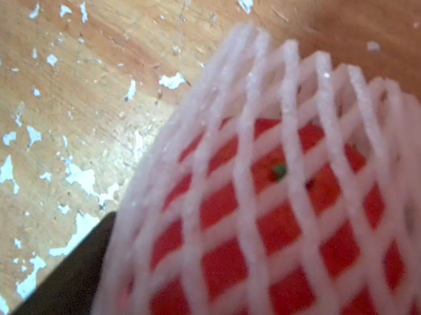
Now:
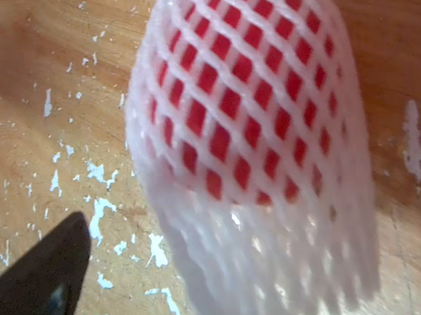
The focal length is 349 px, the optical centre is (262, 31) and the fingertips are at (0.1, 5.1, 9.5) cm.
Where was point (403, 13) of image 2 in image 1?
out of view
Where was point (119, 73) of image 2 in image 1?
[129, 48]
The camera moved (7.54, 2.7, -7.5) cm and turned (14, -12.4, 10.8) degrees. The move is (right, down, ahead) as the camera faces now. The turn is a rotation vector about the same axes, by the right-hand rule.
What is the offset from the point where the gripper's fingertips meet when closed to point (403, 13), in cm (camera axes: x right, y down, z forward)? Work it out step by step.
Same point in image 1: out of view, so can't triangulate
Depth by eye ≈ 14.8 cm
Right of the camera = (x - centre x) × depth / focal length = (403 - 262) × 14.8 / 349 = 6.0 cm
Down from the camera = (y - centre y) × depth / focal length = (13 - 31) × 14.8 / 349 = -0.8 cm
From the fingertips = (right, down, depth) - fingertips = (6.0, -0.8, 14.8) - (0.1, 5.1, 9.5) = (5.9, -5.9, 5.3) cm
Between the fingers? no
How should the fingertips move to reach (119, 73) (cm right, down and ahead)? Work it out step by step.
Same point in image 1: (129, 48)
Lens distortion: small
Corrected for the turn = (129, 48) rotated by (-14, 12.4, -10.8) degrees = (219, 151)
Shift in x = 219 - 119 = 100 px
Pixels from centre = 219 - 262 = -43 px
Depth = (focal length × move right - pixels from centre × move ahead) / shift = (349 × 7.54 - (-43) × (-7.5)) / 100 = (2631.46 - 322.5) / 100 = 2308.96 / 100 = 23.1 cm
Right of the camera ≈ -9.5 cm
Down from the camera ≈ 2.6 cm
From the fingertips = (right, down, depth) - fingertips = (-9.5, 2.6, 23.1) - (0.1, 5.1, 9.5) = (-9.6, -2.5, 13.6) cm
Between the fingers? no
